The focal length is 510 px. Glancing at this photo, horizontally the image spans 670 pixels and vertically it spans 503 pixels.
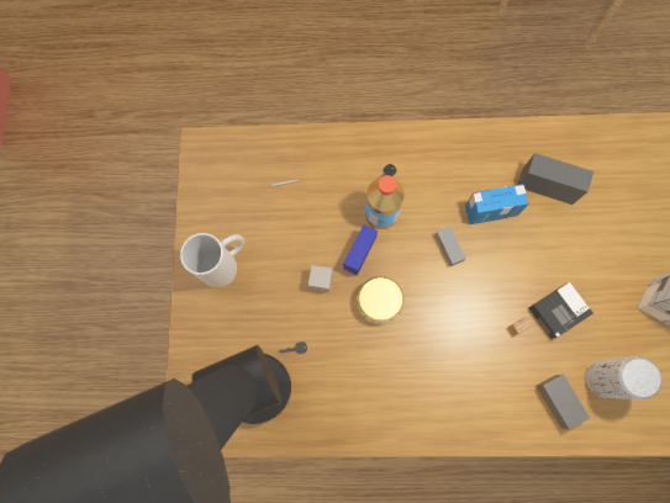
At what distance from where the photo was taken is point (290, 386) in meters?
0.90

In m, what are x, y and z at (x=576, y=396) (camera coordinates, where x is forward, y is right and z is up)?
(0.865, 0.414, -0.249)

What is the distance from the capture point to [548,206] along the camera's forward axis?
0.99m

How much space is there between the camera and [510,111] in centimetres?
205.4

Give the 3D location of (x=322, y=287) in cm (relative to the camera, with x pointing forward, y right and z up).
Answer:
(92.7, -2.3, -6.7)

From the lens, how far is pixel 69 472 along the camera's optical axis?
0.879 feet

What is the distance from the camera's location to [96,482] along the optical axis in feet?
0.87

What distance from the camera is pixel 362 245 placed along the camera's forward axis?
93.8 centimetres

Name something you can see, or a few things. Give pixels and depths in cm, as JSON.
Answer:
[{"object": "block", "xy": [450, 245], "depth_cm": 95.6}, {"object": "can", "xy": [380, 300], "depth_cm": 92.0}, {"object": "cube", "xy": [320, 279], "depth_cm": 92.9}, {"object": "box", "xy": [496, 204], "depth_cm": 92.6}]

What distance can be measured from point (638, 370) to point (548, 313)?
0.549 feet

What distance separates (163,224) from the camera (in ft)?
6.46

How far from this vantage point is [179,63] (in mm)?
2156
